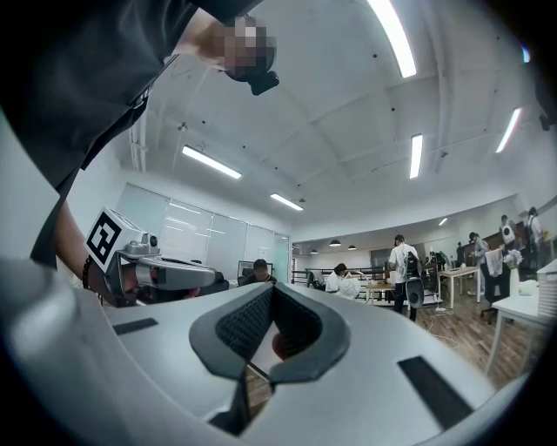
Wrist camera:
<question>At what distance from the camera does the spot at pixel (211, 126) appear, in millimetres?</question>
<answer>2309 millimetres.</answer>
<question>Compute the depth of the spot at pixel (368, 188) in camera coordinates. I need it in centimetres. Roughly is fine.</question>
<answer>373 centimetres.</answer>
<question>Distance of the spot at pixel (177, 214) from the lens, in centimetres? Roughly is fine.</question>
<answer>272 centimetres.</answer>
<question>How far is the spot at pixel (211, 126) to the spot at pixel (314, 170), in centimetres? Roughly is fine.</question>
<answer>283 centimetres.</answer>
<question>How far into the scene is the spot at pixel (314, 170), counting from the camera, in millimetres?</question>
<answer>3558 millimetres.</answer>
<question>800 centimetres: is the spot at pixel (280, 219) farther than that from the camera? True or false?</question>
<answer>False.</answer>
